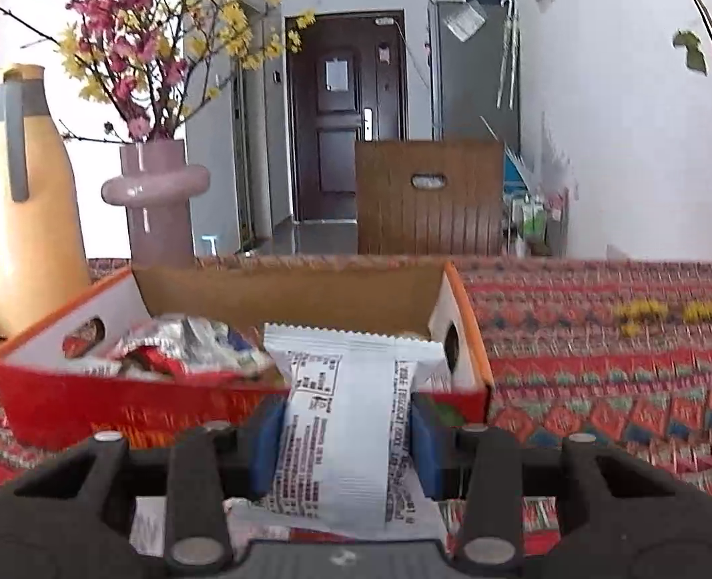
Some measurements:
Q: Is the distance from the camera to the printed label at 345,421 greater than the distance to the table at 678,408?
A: No
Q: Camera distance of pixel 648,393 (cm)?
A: Roughly 34.1 centimeters from the viewpoint.
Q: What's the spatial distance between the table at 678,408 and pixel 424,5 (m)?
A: Best guess: 4.526 meters.
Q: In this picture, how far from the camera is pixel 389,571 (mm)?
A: It's about 52 millimeters away.
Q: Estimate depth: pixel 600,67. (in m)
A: Looks like 1.461 meters.
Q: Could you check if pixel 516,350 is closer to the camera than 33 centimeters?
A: No
